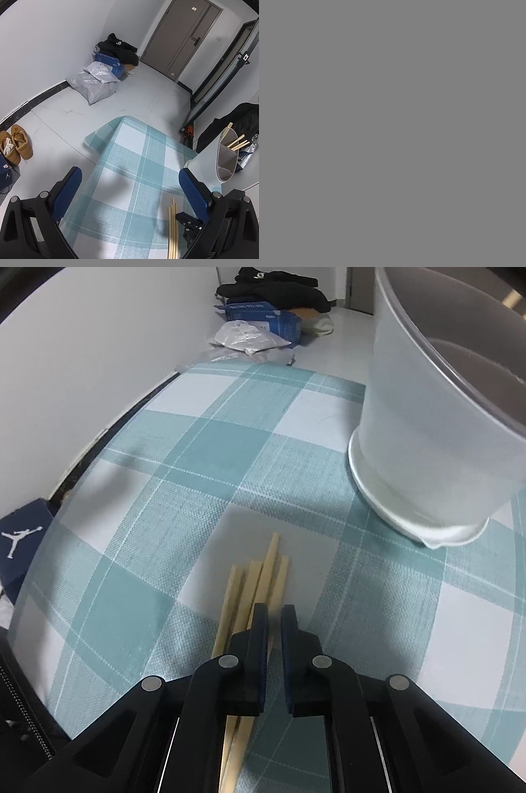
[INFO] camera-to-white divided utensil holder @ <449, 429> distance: 6.6 centimeters
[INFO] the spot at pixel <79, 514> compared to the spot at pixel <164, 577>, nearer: the spot at pixel <164, 577>
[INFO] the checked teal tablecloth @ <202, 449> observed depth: 18.2 centimeters
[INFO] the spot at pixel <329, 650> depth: 11.4 centimeters
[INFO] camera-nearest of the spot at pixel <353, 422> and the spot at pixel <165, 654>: the spot at pixel <165, 654>
